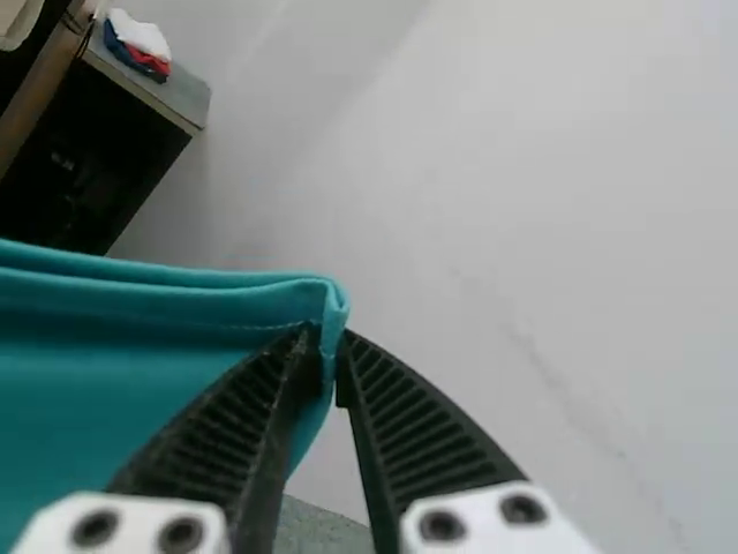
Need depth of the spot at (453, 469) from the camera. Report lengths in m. That's 0.087 m.
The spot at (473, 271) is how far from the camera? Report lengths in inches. About 21.0 in.
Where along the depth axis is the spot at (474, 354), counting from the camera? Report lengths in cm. I'd estimate 50.5 cm.
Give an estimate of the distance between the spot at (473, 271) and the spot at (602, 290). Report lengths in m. Best guess: 0.128 m.
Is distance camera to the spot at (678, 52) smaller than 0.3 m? No
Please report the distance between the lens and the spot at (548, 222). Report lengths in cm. It's roughly 49.4 cm from the lens.
